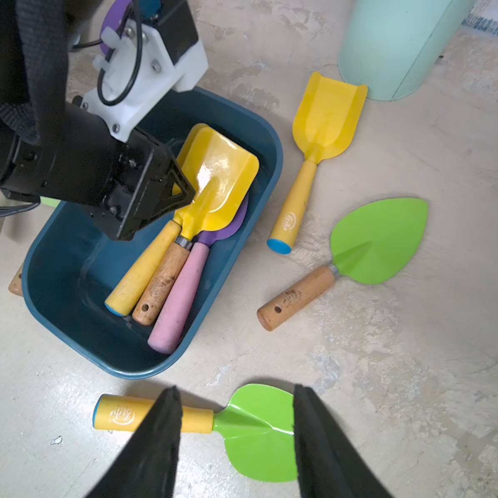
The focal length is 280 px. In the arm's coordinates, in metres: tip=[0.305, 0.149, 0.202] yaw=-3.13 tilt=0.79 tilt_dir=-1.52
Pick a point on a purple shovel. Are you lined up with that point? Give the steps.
Purple shovel: pixel (182, 294)
Going straight down, the gripper lands at: (244, 368)
Gap right in the image ≈ -0.056 m
Gap up in the image ≈ 0.062 m
Image right, in the arm's axes = (cos(yaw), sin(yaw)) = (cos(-3.13), sin(-3.13)) = (-1.000, -0.012)
Image up, in the arm's axes = (-sin(yaw), cos(yaw)) = (0.012, -1.000)
Move = gap right · image right + gap up · image up = -0.056 · (-1.000, -0.012) + 0.062 · (0.012, -1.000) = (0.057, -0.061) m
New position = tip + move = (0.305, 0.149) + (0.057, -0.061) = (0.362, 0.088) m
Length of the move = √(0.057² + (-0.061)²) = 0.083 m
Lined up (within 0.02 m)? 0.083 ≥ 0.02, so no
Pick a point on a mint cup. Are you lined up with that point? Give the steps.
Mint cup: pixel (399, 47)
Going straight down, the gripper lands at: (244, 368)
Gap right in the image ≈ 0.164 m
Gap up in the image ≈ 0.296 m
Image right, in the arm's axes = (cos(yaw), sin(yaw)) = (cos(-3.13), sin(-3.13)) = (-1.000, -0.012)
Image up, in the arm's axes = (-sin(yaw), cos(yaw)) = (0.012, -1.000)
Move = gap right · image right + gap up · image up = 0.164 · (-1.000, -0.012) + 0.296 · (0.012, -1.000) = (-0.160, -0.298) m
New position = tip + move = (0.305, 0.149) + (-0.160, -0.298) = (0.145, -0.149) m
Length of the move = √((-0.160)² + (-0.298)²) = 0.338 m
Lined up (within 0.02 m)? 0.338 ≥ 0.02, so no
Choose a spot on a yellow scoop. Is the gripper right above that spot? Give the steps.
Yellow scoop: pixel (325, 116)
Going straight down, the gripper lands at: (244, 368)
Gap right in the image ≈ 0.098 m
Gap up in the image ≈ 0.261 m
Image right, in the arm's axes = (cos(yaw), sin(yaw)) = (cos(-3.13), sin(-3.13)) = (-1.000, -0.012)
Image up, in the arm's axes = (-sin(yaw), cos(yaw)) = (0.012, -1.000)
Move = gap right · image right + gap up · image up = 0.098 · (-1.000, -0.012) + 0.261 · (0.012, -1.000) = (-0.095, -0.262) m
New position = tip + move = (0.305, 0.149) + (-0.095, -0.262) = (0.210, -0.113) m
Length of the move = √((-0.095)² + (-0.262)²) = 0.279 m
Lined up (within 0.02 m)? 0.279 ≥ 0.02, so no
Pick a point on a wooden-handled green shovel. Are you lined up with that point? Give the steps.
Wooden-handled green shovel: pixel (376, 241)
Going straight down, the gripper lands at: (244, 368)
Gap right in the image ≈ 0.139 m
Gap up in the image ≈ 0.117 m
Image right, in the arm's axes = (cos(yaw), sin(yaw)) = (cos(-3.13), sin(-3.13)) = (-1.000, -0.012)
Image up, in the arm's axes = (-sin(yaw), cos(yaw)) = (0.012, -1.000)
Move = gap right · image right + gap up · image up = 0.139 · (-1.000, -0.012) + 0.117 · (0.012, -1.000) = (-0.138, -0.119) m
New position = tip + move = (0.305, 0.149) + (-0.138, -0.119) = (0.167, 0.030) m
Length of the move = √((-0.138)² + (-0.119)²) = 0.182 m
Lined up (within 0.02 m)? 0.182 ≥ 0.02, so no
